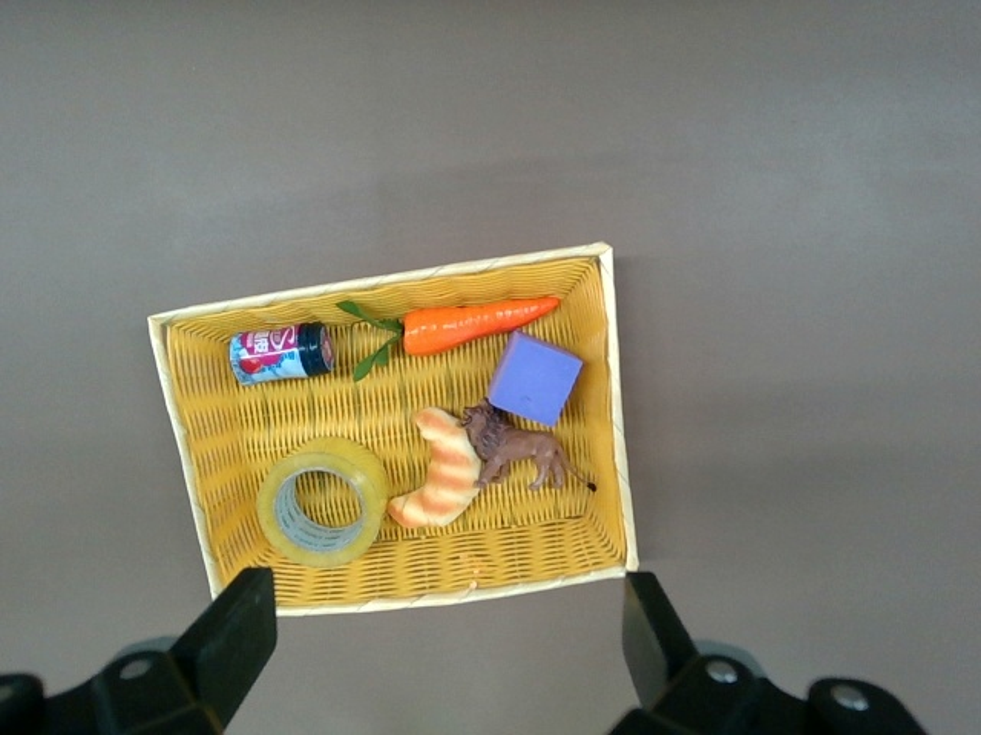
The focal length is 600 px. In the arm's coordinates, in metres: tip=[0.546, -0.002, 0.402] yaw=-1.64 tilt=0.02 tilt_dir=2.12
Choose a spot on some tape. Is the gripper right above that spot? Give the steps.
Tape: at (314, 544)
Spot straight below the gripper: (486, 379)
Error right in the image ≈ -0.159 m
Error up in the image ≈ -0.147 m
Image right, in the arm's axes = (cos(yaw), sin(yaw)) = (cos(-1.64), sin(-1.64)) = (-0.069, -0.998)
Image up, in the arm's axes = (-sin(yaw), cos(yaw)) = (0.998, -0.069)
Move = error right × image right + error up × image up = -0.159 × (-0.069, -0.998) + (-0.147) × (0.998, -0.069) = (-0.136, 0.169) m
Target = tip + move = (0.546, -0.002) + (-0.136, 0.169) = (0.410, 0.167) m
Length of the move = √((-0.136)² + 0.169²) = 0.217 m
Lined up (within 0.02 m)? 0.217 ≥ 0.02, so no
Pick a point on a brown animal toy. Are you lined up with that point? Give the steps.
Brown animal toy: at (498, 443)
Spot straight below the gripper: (486, 379)
Error right in the image ≈ 0.011 m
Error up in the image ≈ -0.054 m
Image right, in the arm's axes = (cos(yaw), sin(yaw)) = (cos(-1.64), sin(-1.64)) = (-0.069, -0.998)
Image up, in the arm's axes = (-sin(yaw), cos(yaw)) = (0.998, -0.069)
Move = error right × image right + error up × image up = 0.011 × (-0.069, -0.998) + (-0.054) × (0.998, -0.069) = (-0.055, -0.007) m
Target = tip + move = (0.546, -0.002) + (-0.055, -0.007) = (0.491, -0.009) m
Length of the move = √((-0.055)² + (-0.007)²) = 0.055 m
Lined up (within 0.02 m)? 0.055 ≥ 0.02, so no
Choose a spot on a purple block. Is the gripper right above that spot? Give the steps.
Purple block: at (537, 374)
Spot straight below the gripper: (486, 379)
Error right in the image ≈ 0.043 m
Error up in the image ≈ 0.012 m
Image right, in the arm's axes = (cos(yaw), sin(yaw)) = (cos(-1.64), sin(-1.64)) = (-0.069, -0.998)
Image up, in the arm's axes = (-sin(yaw), cos(yaw)) = (0.998, -0.069)
Move = error right × image right + error up × image up = 0.043 × (-0.069, -0.998) + 0.012 × (0.998, -0.069) = (0.009, -0.044) m
Target = tip + move = (0.546, -0.002) + (0.009, -0.044) = (0.555, -0.046) m
Length of the move = √(0.009² + (-0.044)²) = 0.045 m
Lined up (within 0.02 m)? 0.045 ≥ 0.02, so no
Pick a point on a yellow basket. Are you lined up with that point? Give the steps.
Yellow basket: at (523, 539)
Spot straight below the gripper: (486, 379)
Error right in the image ≈ 0.033 m
Error up in the image ≈ -0.153 m
Image right, in the arm's axes = (cos(yaw), sin(yaw)) = (cos(-1.64), sin(-1.64)) = (-0.069, -0.998)
Image up, in the arm's axes = (-sin(yaw), cos(yaw)) = (0.998, -0.069)
Move = error right × image right + error up × image up = 0.033 × (-0.069, -0.998) + (-0.153) × (0.998, -0.069) = (-0.155, -0.022) m
Target = tip + move = (0.546, -0.002) + (-0.155, -0.022) = (0.391, -0.024) m
Length of the move = √((-0.155)² + (-0.022)²) = 0.157 m
Lined up (within 0.02 m)? 0.157 ≥ 0.02, so no
